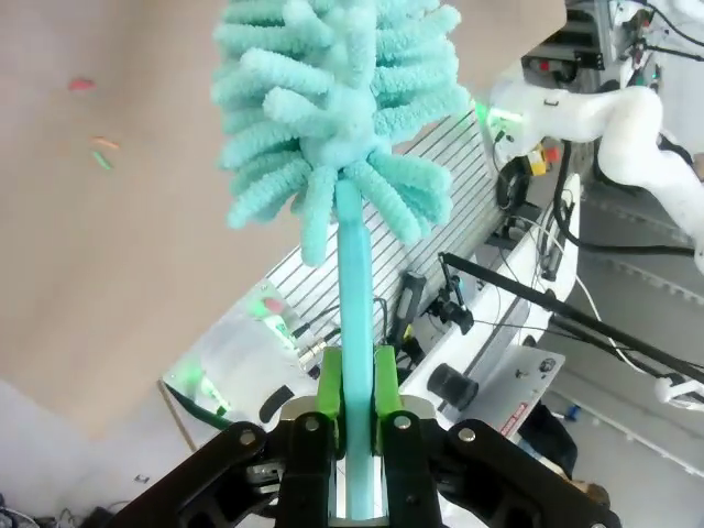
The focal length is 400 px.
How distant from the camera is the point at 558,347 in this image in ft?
8.791

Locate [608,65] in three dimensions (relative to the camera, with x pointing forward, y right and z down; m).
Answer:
(1.409, 1.178, -0.949)

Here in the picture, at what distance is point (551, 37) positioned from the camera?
1.695 meters

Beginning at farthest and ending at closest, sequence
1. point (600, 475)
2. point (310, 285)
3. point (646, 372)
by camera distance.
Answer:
point (600, 475)
point (646, 372)
point (310, 285)

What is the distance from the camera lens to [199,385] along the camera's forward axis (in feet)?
2.020

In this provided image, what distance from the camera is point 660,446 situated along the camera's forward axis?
6.043ft

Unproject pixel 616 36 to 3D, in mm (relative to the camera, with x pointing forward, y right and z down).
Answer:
(1308, 1191, -1061)

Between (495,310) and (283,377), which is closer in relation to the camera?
(283,377)

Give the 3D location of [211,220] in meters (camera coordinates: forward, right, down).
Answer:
(0.405, -0.152, -0.053)

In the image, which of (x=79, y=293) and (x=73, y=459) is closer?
(x=79, y=293)

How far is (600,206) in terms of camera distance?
321.6 centimetres

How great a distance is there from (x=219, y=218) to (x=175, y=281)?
0.083 metres

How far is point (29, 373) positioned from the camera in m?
0.313

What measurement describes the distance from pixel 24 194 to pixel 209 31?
0.230 metres

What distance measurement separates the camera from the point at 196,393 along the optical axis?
2.023 ft

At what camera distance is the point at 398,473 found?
8.6 cm

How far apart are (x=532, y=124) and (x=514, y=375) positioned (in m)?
0.726

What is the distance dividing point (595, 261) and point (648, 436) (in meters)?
1.563

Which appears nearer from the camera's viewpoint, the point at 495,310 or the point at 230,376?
the point at 230,376

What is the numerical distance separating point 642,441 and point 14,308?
9.666 feet

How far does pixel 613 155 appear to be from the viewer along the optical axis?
2.107ft

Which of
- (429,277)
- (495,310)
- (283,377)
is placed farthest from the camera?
(495,310)

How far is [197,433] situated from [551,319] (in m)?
1.334
